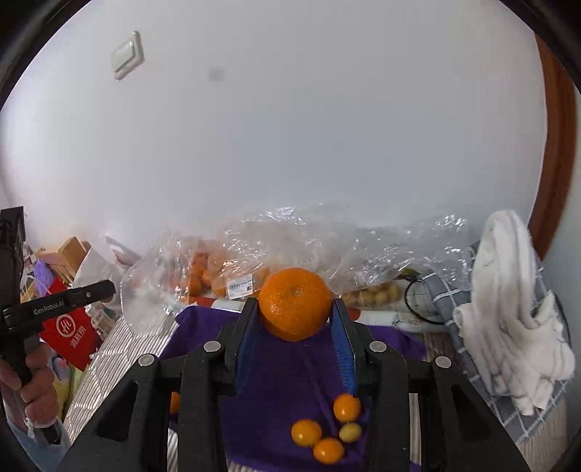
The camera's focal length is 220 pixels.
The mandarin at x=295, y=303 has a depth from the camera of 4.2in.
From where the picture was taken, the point at x=276, y=370 is about 10.8in away.
The point at x=342, y=260 is at a depth of 13.2in.
The depth of the point at x=450, y=132 is 9.8in.
The distance between the camera and the point at x=206, y=268 comes out to 17.0in.
From the mandarin at x=295, y=303 to the point at x=234, y=179 it is 12.6in.
In this photo, of the point at x=295, y=57 and the point at x=234, y=179, the more distant one is the point at x=234, y=179.
